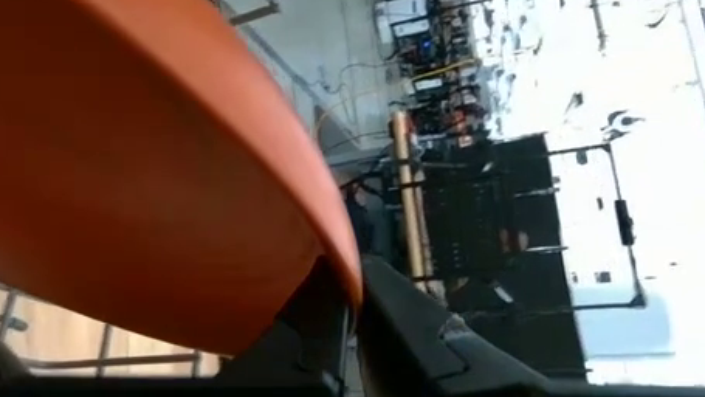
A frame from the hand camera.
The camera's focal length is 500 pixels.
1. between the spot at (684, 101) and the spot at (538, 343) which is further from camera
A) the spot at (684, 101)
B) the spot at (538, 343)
A
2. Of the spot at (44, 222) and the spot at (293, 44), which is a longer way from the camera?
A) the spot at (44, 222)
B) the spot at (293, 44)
B
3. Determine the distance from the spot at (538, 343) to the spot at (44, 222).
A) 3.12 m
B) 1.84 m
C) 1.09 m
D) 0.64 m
A
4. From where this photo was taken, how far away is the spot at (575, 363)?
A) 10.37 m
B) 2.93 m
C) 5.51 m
B
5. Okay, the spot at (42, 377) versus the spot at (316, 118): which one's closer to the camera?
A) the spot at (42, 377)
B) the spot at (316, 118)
A
